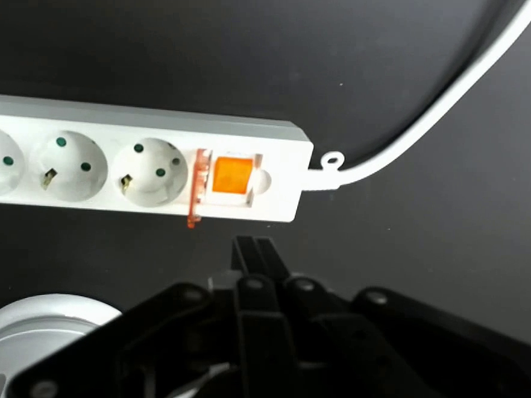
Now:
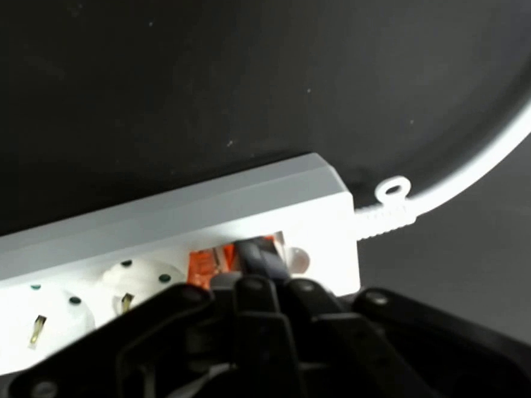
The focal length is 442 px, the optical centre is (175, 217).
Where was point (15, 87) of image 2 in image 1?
out of view
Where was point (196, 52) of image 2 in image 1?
out of view
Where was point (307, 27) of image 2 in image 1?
out of view
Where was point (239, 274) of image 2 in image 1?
on the gripper
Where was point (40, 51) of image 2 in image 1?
out of view
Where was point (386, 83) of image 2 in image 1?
out of view
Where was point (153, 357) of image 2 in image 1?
on the gripper
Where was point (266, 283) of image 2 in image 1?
on the gripper
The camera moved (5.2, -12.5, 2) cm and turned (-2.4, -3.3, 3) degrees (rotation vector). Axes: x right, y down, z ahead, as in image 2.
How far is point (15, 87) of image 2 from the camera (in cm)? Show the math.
In image 1: out of view, so can't triangulate
Depth by eye ~ 17.0 cm
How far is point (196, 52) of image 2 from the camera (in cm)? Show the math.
In image 1: out of view, so can't triangulate
Depth by eye ~ 16.6 cm
